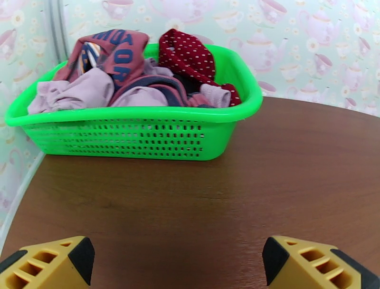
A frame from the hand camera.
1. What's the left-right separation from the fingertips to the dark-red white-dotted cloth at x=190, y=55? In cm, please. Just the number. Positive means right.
1.5
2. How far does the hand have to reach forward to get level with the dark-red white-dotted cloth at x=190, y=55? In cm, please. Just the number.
30.0
